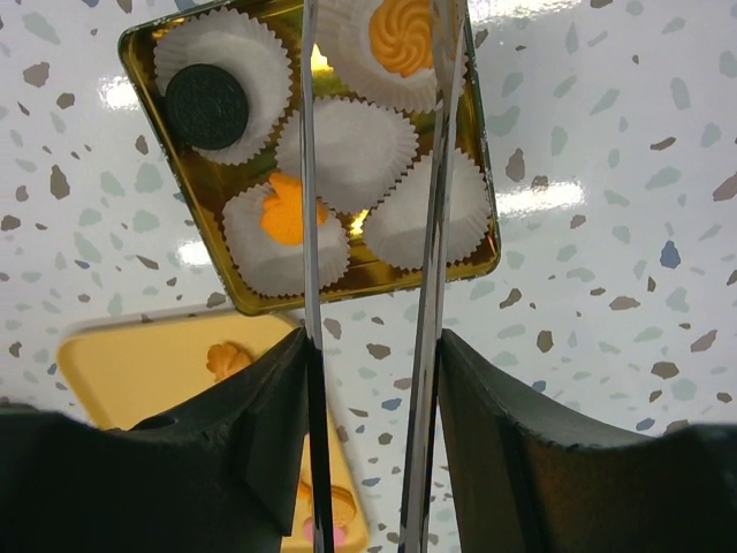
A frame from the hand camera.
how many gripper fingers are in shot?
There are two gripper fingers.

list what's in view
gold tray, white paper cups, black round cookie, orange swirl, orange leaf-like piece, yellow tray with small pieces, gripper fingers

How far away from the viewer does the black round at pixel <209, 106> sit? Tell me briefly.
It's 9.8 inches away.

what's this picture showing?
A gripper is over a gold tray of white paper cups, some holding a black round or orange pieces, with a yellow tray of small items beside it on a speckled surface.

